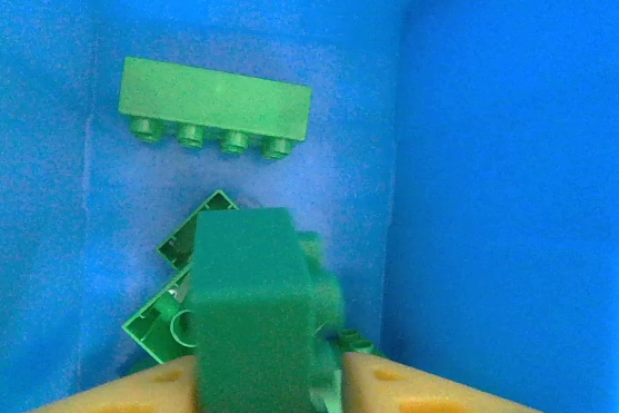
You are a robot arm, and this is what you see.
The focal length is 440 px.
**Question:** If the camera faces along -z, as in OpenGL, which would have the smaller z coordinate, the dark green brick at column 247, row 325 or the long green brick at column 213, row 108?
[A] the dark green brick [B] the long green brick
**Answer:** B

**Question:** Is the long green brick at column 213, row 108 closest to the left or right edge of the photo?
[A] left [B] right
**Answer:** A

**Question:** Suppose another picture is butted against this photo's left edge. Is the long green brick at column 213, row 108 nearer that shared border than the opposite edge?
[A] yes [B] no
**Answer:** A

